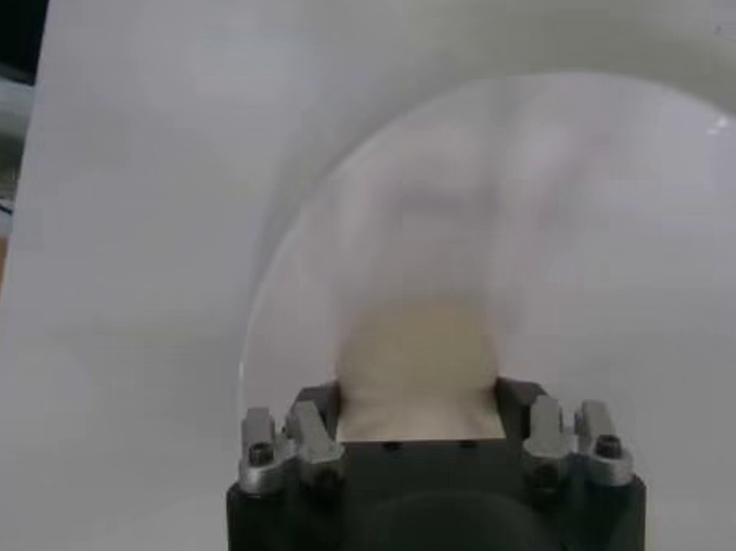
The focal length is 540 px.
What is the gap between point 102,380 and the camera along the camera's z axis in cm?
28.2

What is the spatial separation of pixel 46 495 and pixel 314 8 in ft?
0.941

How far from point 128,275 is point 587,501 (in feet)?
0.793

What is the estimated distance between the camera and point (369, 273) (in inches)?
10.43

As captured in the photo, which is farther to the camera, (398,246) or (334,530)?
(398,246)

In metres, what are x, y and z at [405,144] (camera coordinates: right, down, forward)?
(0.019, -0.064, 0.263)

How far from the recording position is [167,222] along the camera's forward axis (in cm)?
28.7

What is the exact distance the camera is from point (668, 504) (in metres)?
0.270

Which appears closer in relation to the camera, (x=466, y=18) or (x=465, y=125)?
(x=465, y=125)

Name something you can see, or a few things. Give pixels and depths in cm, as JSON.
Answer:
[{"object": "baozi", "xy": [418, 361], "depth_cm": 23.5}]

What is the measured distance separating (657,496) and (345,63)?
0.285 meters

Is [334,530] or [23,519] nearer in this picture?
[334,530]

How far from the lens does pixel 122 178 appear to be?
0.288 m

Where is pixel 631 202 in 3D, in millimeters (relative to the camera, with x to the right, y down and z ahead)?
(139, -38, 272)

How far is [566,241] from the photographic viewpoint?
0.272m

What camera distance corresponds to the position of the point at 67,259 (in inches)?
11.26

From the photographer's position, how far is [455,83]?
29.0 centimetres

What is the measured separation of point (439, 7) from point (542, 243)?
14.2cm
